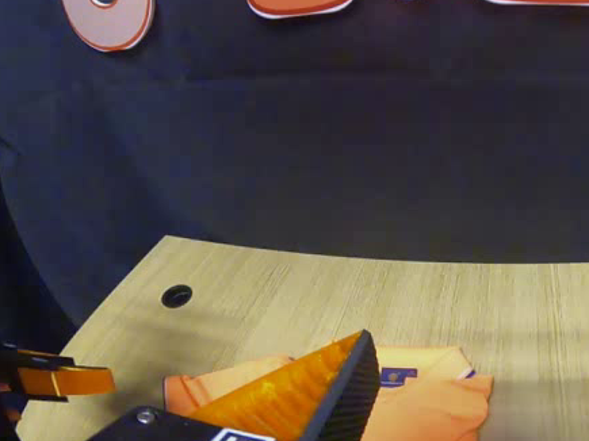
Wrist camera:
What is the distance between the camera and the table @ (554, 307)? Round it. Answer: 44 cm.
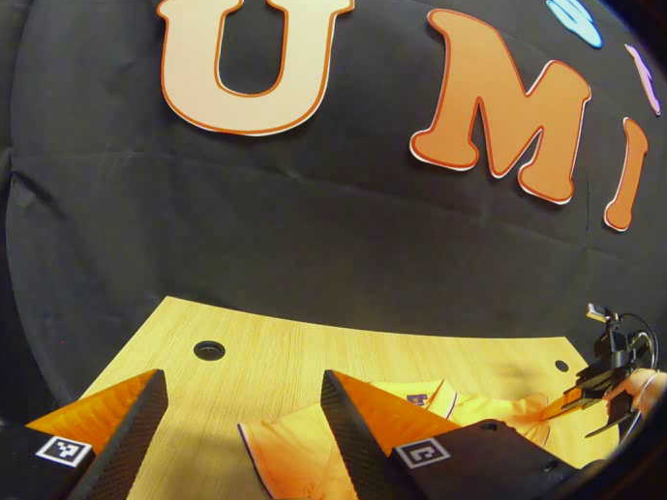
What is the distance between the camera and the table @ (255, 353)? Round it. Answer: 49 cm.
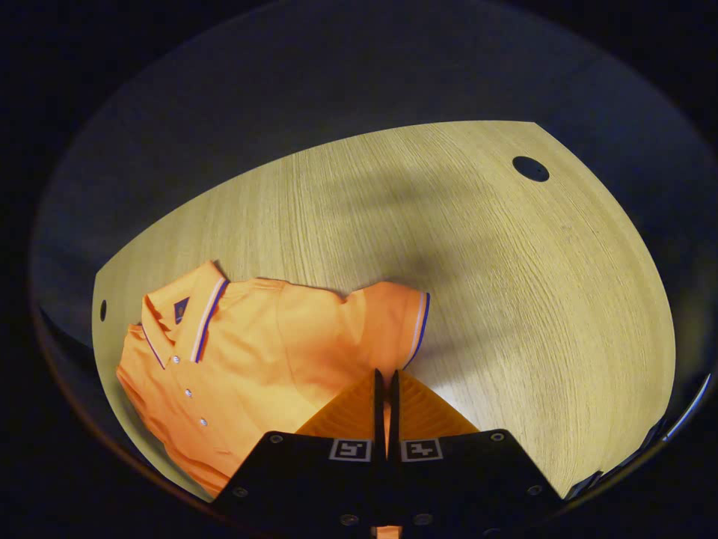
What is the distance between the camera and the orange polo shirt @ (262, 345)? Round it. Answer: 20 cm.
